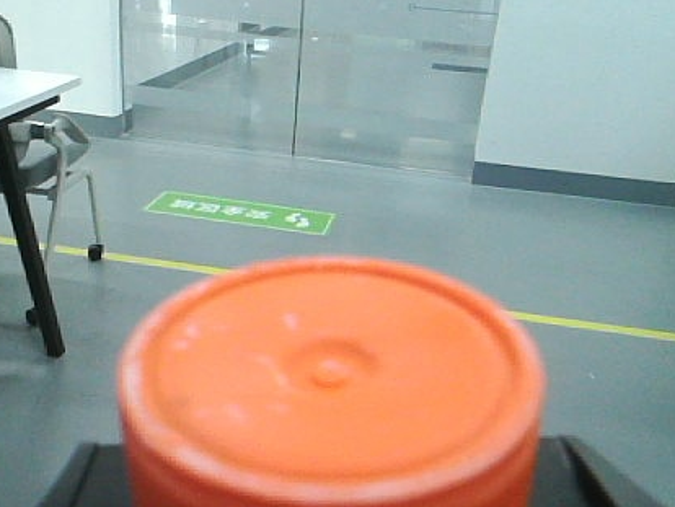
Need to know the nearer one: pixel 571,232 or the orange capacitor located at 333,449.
It looks like the orange capacitor located at 333,449 is nearer.
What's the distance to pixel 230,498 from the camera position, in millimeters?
69 mm or so.
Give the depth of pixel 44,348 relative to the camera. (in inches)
Pixel 44,348 sits about 85.3 in away.
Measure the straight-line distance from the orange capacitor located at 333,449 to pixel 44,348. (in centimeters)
Looks like 225.1 cm.
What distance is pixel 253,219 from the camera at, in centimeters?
Depth: 323.7 cm.
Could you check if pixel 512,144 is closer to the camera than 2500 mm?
No
